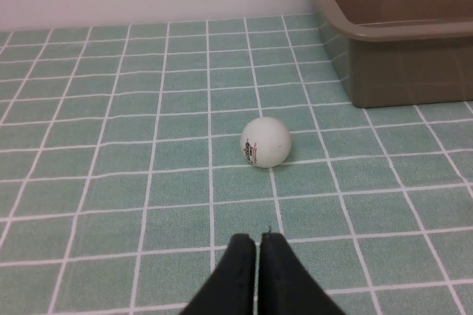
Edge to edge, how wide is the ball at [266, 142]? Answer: 3.8 centimetres
